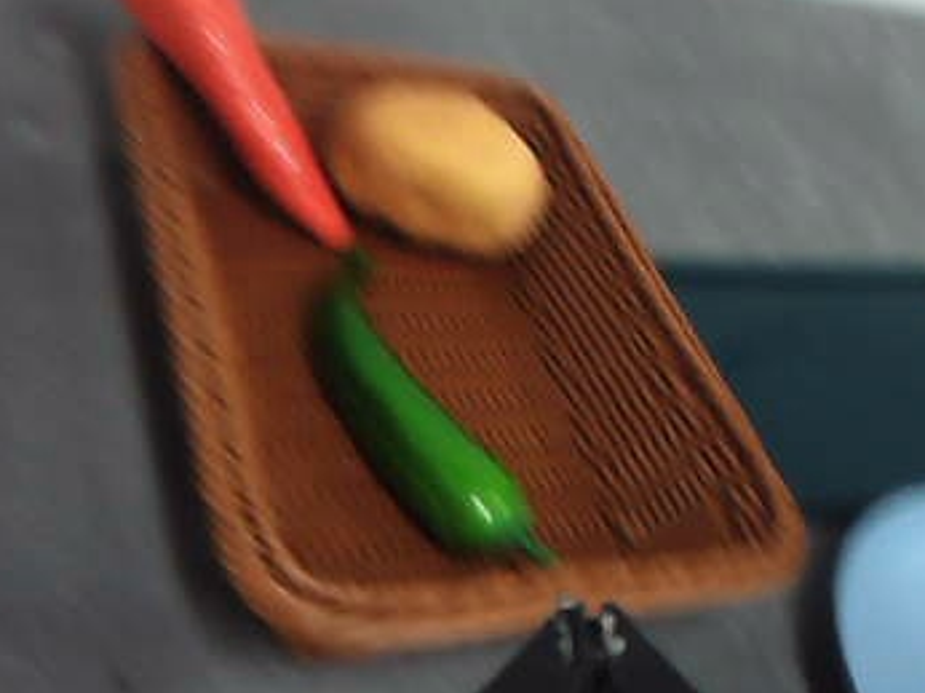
Q: Based on this photo, does the end effector appear left of the green pepper? (yes/no)
A: No.
Q: Will moving the gripper forward by 0.1m undershoot the green pepper at the fingertips? (yes/no)
A: Yes.
